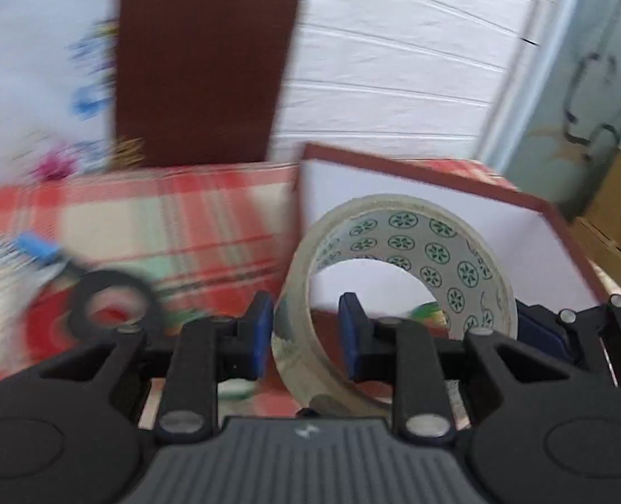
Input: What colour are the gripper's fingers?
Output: The gripper's fingers are black.
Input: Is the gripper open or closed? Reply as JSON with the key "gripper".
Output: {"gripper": "open"}
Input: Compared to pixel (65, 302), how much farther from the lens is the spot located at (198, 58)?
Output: approximately 4.9 inches
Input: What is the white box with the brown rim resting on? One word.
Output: Tablecloth
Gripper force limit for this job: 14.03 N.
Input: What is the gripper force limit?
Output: 14.03 N
